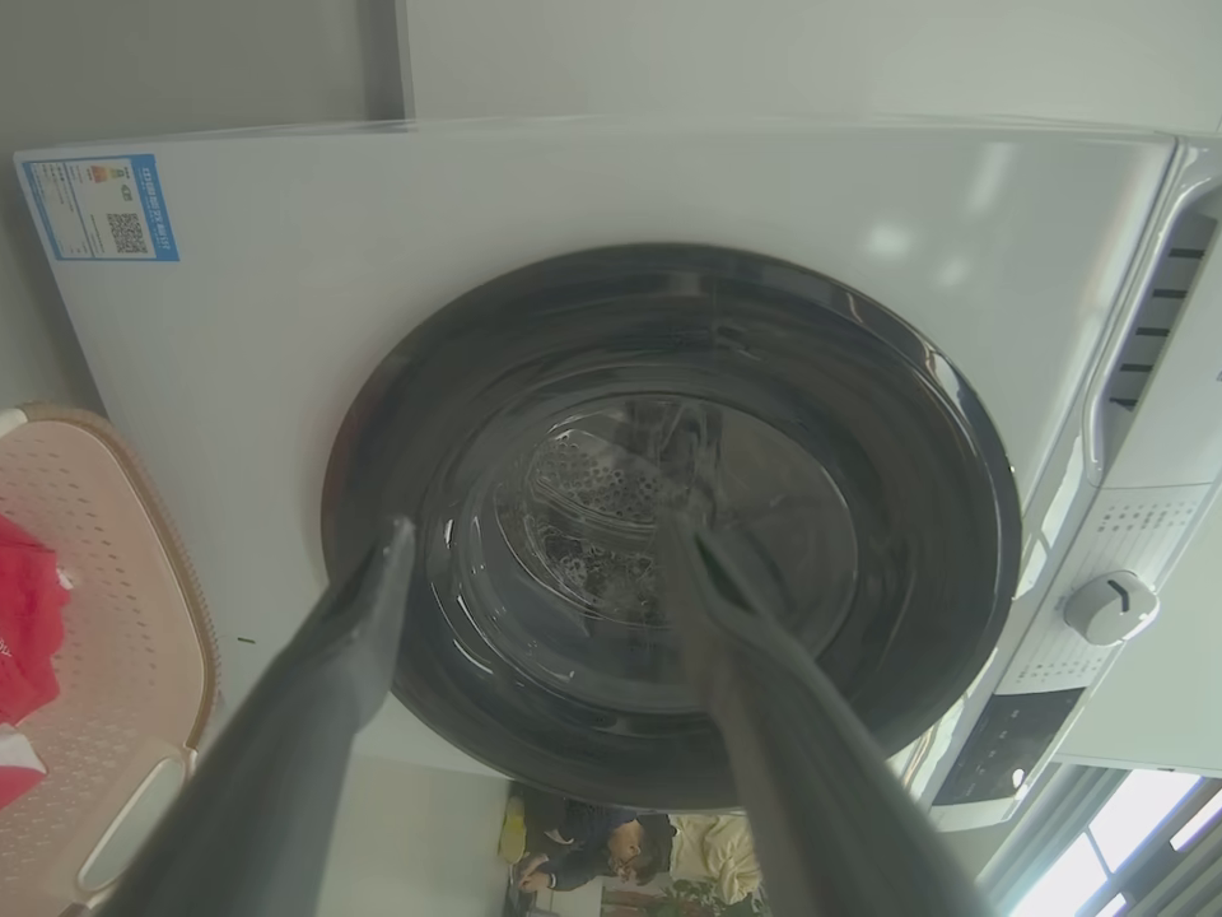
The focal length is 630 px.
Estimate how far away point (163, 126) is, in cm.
57.1
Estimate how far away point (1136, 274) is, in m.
0.332
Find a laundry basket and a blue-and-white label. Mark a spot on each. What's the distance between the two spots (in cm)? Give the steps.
Laundry basket: at (28, 861), depth: about 39.4 cm
Blue-and-white label: at (96, 195), depth: about 40.9 cm
Difference across the image: about 44.5 cm
Depth difference = 40.9 - 39.4 = 1.5 cm
Total distance = sqrt(difference across the image^2 + depth difference^2) = sqrt(44.5^2 + 1.5^2) = 44.5 cm
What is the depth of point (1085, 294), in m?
0.340
